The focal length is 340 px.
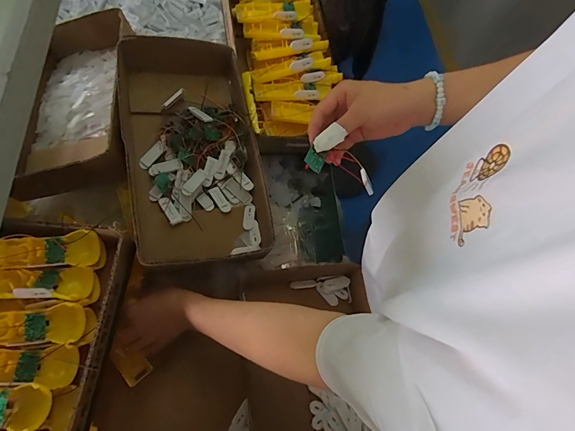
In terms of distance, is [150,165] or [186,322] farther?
[150,165]

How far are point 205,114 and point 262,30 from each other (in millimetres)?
238

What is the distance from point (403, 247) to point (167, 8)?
2.951 feet

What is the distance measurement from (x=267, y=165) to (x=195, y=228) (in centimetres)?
21.9

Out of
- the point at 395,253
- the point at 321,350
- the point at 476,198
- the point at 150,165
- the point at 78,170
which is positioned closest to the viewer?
the point at 476,198

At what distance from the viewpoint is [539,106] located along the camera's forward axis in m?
0.20

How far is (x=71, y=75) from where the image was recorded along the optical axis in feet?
2.31

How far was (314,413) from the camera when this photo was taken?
543mm

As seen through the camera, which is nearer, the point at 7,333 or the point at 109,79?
the point at 7,333

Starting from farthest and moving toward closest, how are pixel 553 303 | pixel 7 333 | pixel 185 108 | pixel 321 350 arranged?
pixel 185 108, pixel 7 333, pixel 321 350, pixel 553 303

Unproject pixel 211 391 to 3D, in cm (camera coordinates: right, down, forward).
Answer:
(-13.7, 31.2, 59.4)

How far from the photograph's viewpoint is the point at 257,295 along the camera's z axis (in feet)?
1.94

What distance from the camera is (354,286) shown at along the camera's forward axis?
60.9 centimetres

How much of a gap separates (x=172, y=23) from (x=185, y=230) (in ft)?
2.03

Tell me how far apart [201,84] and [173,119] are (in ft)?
0.33

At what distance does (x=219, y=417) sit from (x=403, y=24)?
1.75 m

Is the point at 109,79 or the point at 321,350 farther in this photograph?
the point at 109,79

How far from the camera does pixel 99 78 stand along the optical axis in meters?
0.70

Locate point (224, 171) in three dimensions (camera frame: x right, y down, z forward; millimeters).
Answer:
(-120, -81, 624)

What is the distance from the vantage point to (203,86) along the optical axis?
67.6 cm

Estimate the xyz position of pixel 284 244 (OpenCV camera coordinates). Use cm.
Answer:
(-0.8, 5.5, 65.3)

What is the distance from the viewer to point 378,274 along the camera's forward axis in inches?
16.36

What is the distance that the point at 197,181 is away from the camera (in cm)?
59.1
